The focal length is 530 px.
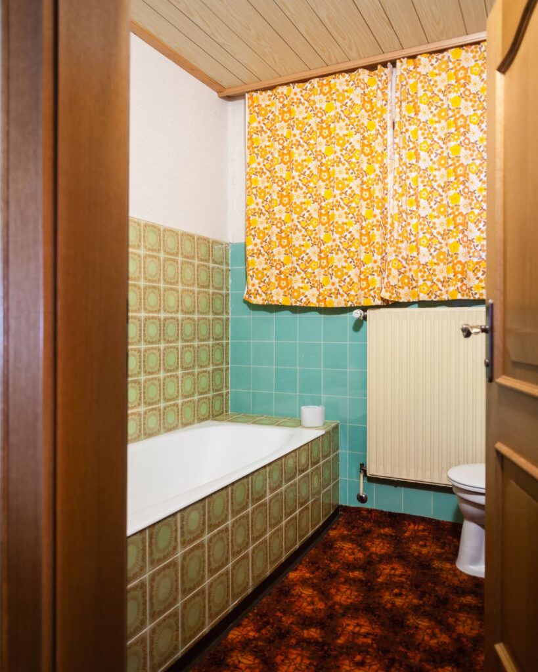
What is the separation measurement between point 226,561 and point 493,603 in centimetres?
92

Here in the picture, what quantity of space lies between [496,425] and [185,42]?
7.83 feet

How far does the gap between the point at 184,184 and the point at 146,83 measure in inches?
21.1

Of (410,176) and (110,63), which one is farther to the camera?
(410,176)

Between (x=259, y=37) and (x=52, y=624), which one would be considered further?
(x=259, y=37)

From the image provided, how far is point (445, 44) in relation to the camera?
8.66 feet

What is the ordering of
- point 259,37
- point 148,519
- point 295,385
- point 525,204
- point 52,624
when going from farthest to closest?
point 295,385, point 259,37, point 148,519, point 525,204, point 52,624

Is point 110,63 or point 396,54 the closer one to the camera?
point 110,63

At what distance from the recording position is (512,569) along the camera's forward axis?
1.17 m

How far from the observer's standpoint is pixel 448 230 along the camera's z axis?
2.71 m

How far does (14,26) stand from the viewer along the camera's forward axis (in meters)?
0.70

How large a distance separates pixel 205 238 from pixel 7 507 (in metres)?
2.53

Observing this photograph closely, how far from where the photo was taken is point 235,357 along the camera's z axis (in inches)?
134

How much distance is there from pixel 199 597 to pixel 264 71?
2676 mm

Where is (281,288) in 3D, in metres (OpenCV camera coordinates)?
(0.07, -0.29, 3.16)

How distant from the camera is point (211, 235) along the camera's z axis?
10.5 feet

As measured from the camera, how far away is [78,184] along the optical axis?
731 millimetres

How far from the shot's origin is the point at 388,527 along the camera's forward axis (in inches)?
110

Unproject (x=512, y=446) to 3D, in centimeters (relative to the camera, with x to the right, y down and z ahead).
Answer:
(53, 24, 115)

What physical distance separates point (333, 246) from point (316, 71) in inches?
38.6

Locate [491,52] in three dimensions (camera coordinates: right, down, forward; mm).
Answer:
(549, -699, 1299)

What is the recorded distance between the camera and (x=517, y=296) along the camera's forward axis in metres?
1.11

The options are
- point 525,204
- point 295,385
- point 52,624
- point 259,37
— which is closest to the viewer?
point 52,624
